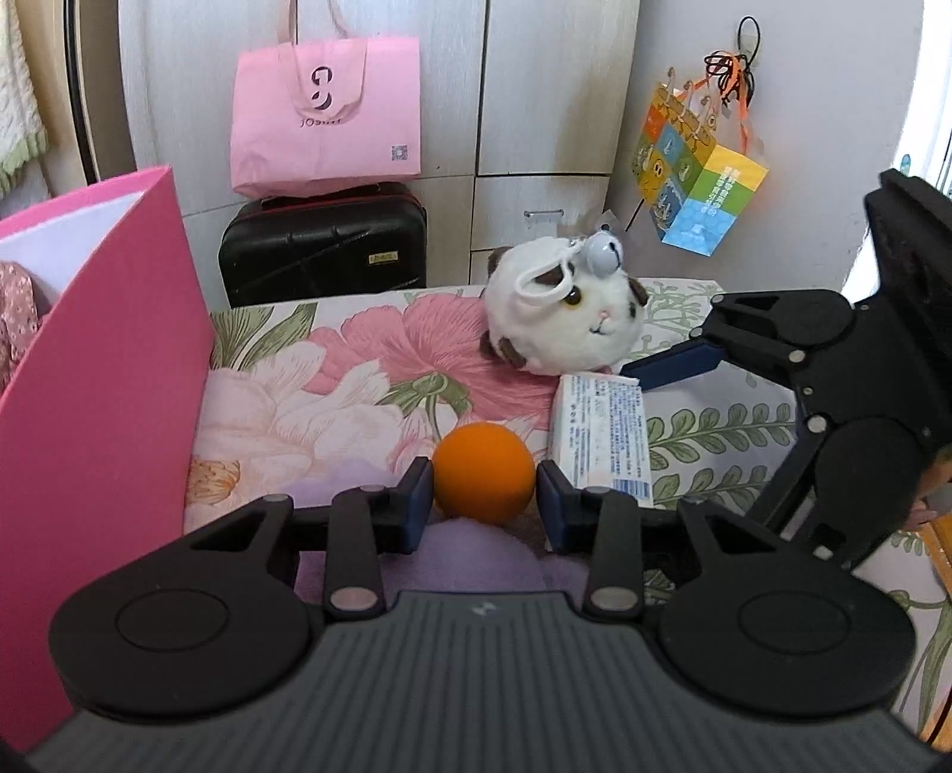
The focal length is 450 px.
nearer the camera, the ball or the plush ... the ball
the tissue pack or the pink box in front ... the pink box
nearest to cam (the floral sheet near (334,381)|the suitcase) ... the floral sheet
